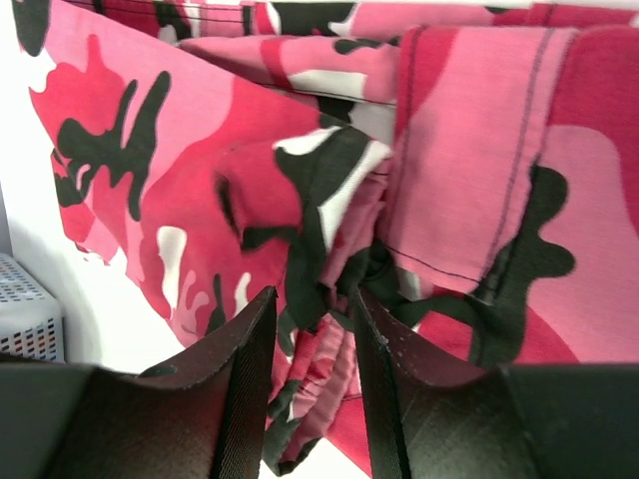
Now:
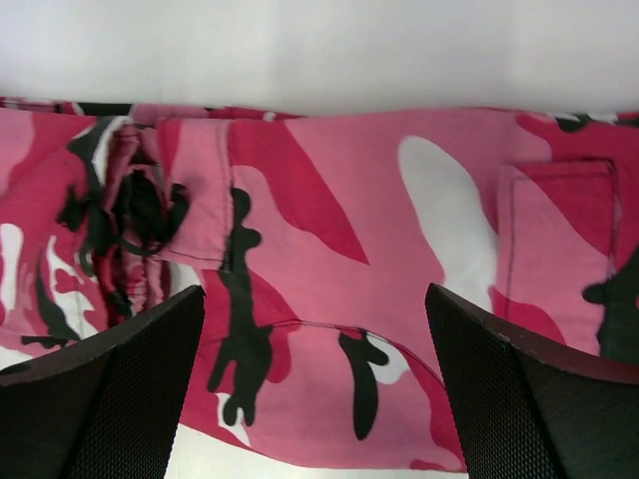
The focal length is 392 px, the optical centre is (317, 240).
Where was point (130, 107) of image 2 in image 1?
[350, 8]
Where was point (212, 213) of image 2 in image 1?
[479, 201]
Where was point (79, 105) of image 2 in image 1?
[275, 8]
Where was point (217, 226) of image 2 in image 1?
[484, 224]
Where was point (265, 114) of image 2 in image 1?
[633, 17]
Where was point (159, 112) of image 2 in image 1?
[398, 16]
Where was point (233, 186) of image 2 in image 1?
[538, 162]
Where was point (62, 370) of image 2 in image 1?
on the gripper
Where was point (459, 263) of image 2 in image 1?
out of view
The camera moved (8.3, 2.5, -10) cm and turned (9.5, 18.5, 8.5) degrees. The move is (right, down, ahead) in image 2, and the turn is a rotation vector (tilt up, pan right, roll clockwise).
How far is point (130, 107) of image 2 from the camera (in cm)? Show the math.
In image 1: (350, 8)
Lens distortion: small
Corrected for the turn = (350, 8) rotated by (-9.5, -18.5, -8.5) degrees = (195, 89)
Shift in x = 195 - 130 = 65 px
Pixels from centre = 195 - 317 = -122 px
Depth = (focal length * move right - pixels from centre * move ahead) / shift = (392 * 8.3 - (-122) * (-10)) / 65 = (3253.6 - 1220) / 65 = 2033.6 / 65 = 31.3 cm
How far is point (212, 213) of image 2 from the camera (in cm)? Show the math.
In image 1: (479, 201)
Lens distortion: small
Corrected for the turn = (479, 201) rotated by (-9.5, -18.5, -8.5) degrees = (342, 254)
Shift in x = 342 - 212 = 130 px
Pixels from centre = 342 - 317 = 25 px
Depth = (focal length * move right - pixels from centre * move ahead) / shift = (392 * 8.3 - 25 * (-10)) / 130 = (3253.6 - (-250)) / 130 = 3503.6 / 130 = 27.0 cm
